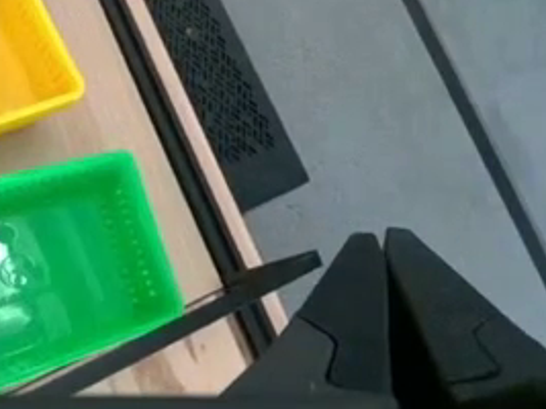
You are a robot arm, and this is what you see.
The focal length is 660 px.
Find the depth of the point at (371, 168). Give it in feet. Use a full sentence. The point at (371, 168) sits 6 ft from the camera.
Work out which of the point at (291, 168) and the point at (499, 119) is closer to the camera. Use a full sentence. In the comparison between the point at (291, 168) and the point at (499, 119), the closer to the camera is the point at (291, 168).
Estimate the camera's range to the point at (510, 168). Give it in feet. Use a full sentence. Along the camera's viewing axis, the point at (510, 168) is 7 ft out.
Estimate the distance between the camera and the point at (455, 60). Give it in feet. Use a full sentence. Relative to the camera, the point at (455, 60) sits at a depth of 7 ft.
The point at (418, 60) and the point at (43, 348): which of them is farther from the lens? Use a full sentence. Of the pair the point at (418, 60) and the point at (43, 348), the one farther out is the point at (418, 60).
